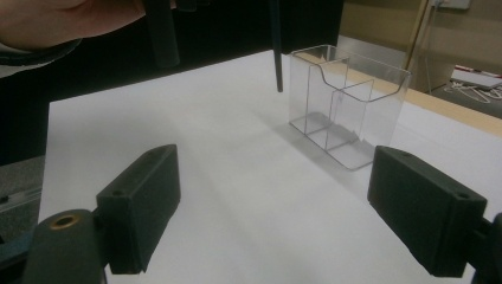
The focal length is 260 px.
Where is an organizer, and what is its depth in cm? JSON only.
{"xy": [346, 108], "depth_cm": 25.4}
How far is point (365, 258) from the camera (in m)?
0.202
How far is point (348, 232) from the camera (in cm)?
22.2
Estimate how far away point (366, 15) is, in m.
1.598
